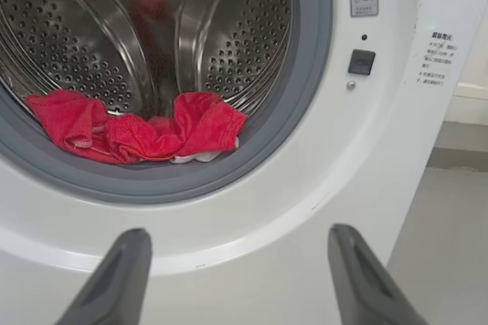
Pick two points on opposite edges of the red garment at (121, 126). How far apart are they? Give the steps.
True size ≈ 21.2 cm
Edge pixels: (43, 125), (240, 129)
Size in pixels = sqrt((240 - 43)^2 + (129 - 125)^2) = 197 px
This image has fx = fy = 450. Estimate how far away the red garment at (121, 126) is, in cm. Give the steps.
Distance = focal length * true size / size in pixels = 450 * 21.2 / 197 = 48.4 cm
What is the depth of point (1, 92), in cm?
44.9
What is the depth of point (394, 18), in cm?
41.1
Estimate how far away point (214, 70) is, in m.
0.75
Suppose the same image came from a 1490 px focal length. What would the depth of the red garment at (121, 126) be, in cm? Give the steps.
Distance = focal length * true size / size in pixels = 1490 * 21.2 / 197 = 160.3 cm
